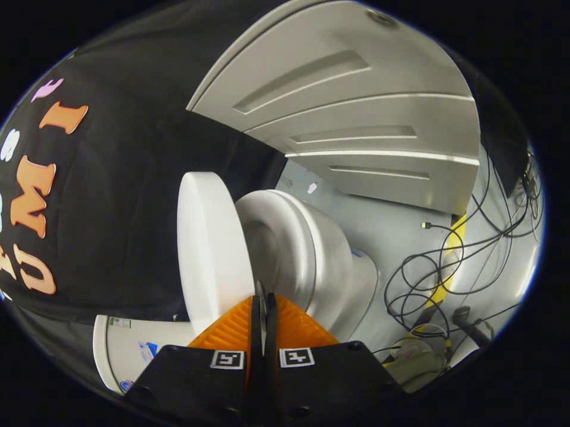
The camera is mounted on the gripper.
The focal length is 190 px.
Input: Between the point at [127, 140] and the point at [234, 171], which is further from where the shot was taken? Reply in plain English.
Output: The point at [234, 171] is the farther one.
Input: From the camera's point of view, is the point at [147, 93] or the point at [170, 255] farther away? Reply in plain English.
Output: The point at [170, 255] is more distant.
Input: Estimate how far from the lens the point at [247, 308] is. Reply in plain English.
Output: About 11.5 cm from the camera.
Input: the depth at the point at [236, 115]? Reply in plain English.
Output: The point at [236, 115] sits about 26.6 cm away.
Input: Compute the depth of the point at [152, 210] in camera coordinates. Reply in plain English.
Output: Close to 76.0 cm.
